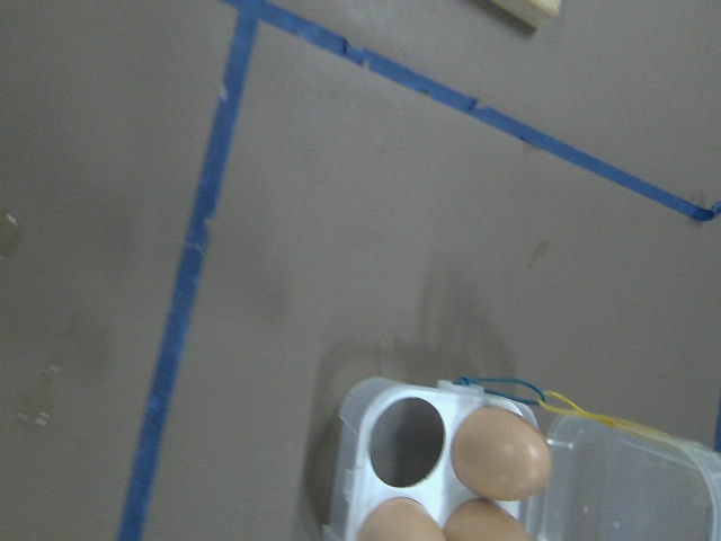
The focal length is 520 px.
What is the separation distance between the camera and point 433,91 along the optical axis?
28.6cm

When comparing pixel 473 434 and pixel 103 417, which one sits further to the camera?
pixel 473 434

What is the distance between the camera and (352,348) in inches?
10.53

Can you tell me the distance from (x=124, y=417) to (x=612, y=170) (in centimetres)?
32.1

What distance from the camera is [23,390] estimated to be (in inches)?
8.18

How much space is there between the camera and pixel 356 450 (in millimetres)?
238

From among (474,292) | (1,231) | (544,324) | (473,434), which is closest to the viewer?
(1,231)

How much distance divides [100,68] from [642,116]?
0.332 m

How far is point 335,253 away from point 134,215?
9.4cm

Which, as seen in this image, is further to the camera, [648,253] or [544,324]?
[648,253]

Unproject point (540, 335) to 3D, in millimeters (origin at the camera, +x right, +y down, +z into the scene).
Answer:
(109, 38, 321)

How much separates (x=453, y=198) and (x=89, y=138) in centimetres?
18.1

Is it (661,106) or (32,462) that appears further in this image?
(661,106)

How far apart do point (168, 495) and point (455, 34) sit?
0.276m

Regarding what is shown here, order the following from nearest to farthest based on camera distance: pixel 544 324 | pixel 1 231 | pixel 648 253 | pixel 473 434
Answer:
pixel 1 231, pixel 473 434, pixel 544 324, pixel 648 253

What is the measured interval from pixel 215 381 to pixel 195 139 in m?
0.110

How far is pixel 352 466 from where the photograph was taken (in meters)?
0.239

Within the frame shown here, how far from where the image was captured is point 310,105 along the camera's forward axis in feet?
0.841

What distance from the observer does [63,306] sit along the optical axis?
0.700 feet

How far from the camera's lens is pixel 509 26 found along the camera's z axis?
0.308m

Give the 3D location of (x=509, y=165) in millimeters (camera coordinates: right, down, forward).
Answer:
(88, -64, 309)

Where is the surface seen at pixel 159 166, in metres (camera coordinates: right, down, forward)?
(-0.088, -0.047, 0.228)

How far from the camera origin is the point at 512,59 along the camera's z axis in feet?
1.012
